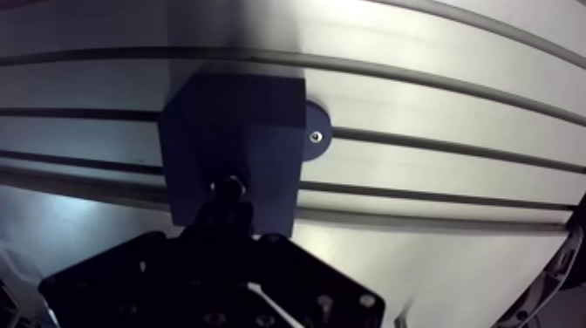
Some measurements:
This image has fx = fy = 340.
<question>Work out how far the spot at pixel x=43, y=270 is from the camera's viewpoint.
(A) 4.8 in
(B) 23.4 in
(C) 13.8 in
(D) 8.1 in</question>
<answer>C</answer>
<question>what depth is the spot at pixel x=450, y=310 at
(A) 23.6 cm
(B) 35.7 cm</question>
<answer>B</answer>
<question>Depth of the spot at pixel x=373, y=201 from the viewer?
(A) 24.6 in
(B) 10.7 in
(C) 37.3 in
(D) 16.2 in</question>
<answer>B</answer>
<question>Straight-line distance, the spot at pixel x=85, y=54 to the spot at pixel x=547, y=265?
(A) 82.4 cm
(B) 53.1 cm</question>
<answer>B</answer>
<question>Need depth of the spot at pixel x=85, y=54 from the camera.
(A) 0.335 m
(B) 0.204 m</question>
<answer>B</answer>
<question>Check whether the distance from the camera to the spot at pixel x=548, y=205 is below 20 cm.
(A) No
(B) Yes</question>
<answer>A</answer>
